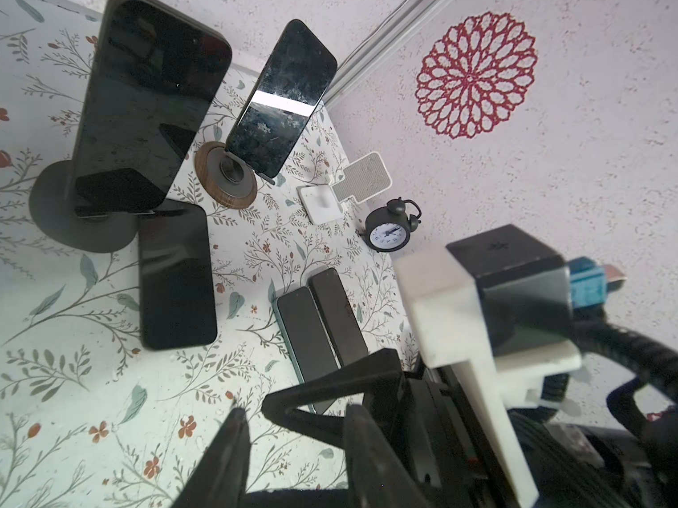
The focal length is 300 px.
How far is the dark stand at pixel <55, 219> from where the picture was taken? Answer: 21.8 cm.
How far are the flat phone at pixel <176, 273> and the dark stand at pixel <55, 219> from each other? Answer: 10.5 cm.
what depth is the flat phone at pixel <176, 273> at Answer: 28.4 cm.
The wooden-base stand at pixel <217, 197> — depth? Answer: 35.9 cm.
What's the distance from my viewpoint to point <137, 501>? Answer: 20.7 cm.
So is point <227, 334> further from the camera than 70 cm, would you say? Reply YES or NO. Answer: NO.
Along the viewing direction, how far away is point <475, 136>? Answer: 64.5 cm.
